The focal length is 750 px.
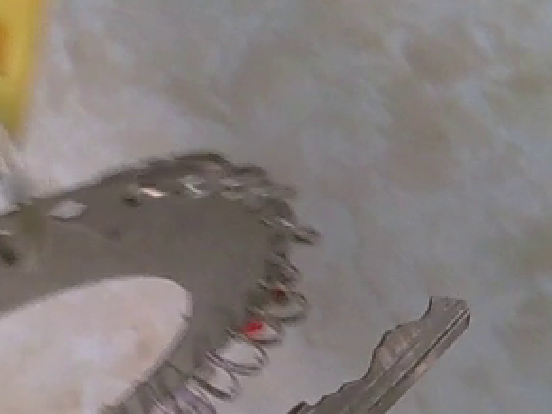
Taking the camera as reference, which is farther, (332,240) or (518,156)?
(518,156)

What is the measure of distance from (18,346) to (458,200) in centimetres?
23.6

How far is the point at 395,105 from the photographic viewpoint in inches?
17.13

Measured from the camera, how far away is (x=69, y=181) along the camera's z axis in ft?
1.18

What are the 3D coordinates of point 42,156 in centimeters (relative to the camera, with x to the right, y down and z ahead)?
(-11.5, -2.5, 36.4)

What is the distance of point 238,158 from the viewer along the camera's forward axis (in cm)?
39.0

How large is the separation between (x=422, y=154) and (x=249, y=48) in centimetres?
11.3

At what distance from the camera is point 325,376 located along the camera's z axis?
1.086 ft

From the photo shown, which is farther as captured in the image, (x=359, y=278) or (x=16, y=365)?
(x=359, y=278)

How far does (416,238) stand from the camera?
0.39 m

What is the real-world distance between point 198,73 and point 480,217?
0.17 metres

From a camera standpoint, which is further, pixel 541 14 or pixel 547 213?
pixel 541 14

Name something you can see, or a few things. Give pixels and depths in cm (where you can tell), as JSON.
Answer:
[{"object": "black-tagged key", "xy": [336, 407], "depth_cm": 10.2}, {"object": "keyring", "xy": [101, 232]}]

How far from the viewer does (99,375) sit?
12.07 inches

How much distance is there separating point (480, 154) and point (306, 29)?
123 millimetres

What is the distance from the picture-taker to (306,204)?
38.3 cm

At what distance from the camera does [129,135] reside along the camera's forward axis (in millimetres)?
383

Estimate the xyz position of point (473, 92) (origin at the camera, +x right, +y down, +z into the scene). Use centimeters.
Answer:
(11.1, -6.4, 45.5)
